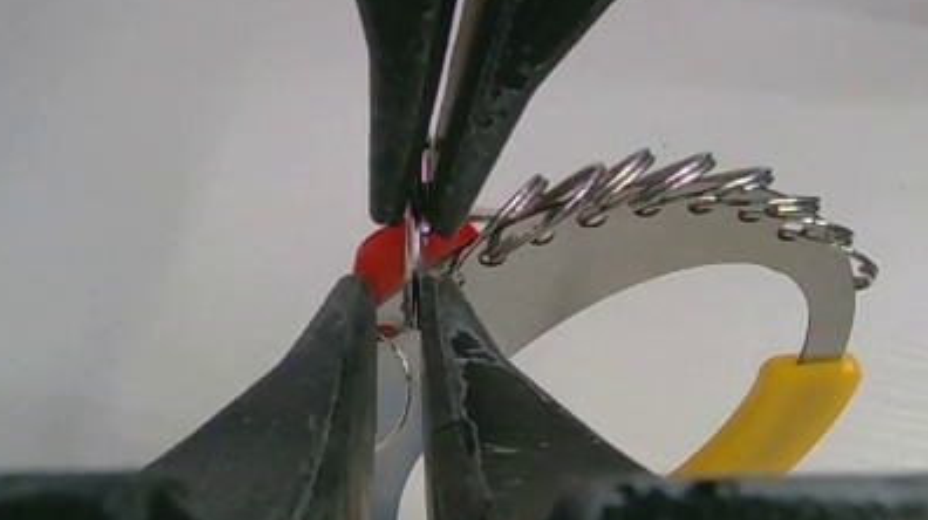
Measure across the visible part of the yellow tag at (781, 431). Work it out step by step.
True span ≈ 1.5 cm
Edge pixels: (743, 399), (808, 454)
Span in pixels = sqrt((808 - 743)^2 + (454 - 399)^2) = 85 px
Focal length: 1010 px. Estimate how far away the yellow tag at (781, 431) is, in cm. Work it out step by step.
Depth = focal length * true span / span in pixels = 1010 * 1.5 / 85 = 17.8 cm
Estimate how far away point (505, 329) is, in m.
0.169
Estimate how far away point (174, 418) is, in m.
0.271
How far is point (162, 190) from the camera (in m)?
0.329
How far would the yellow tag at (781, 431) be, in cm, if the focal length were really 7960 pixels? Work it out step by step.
Depth = focal length * true span / span in pixels = 7960 * 1.5 / 85 = 140.5 cm
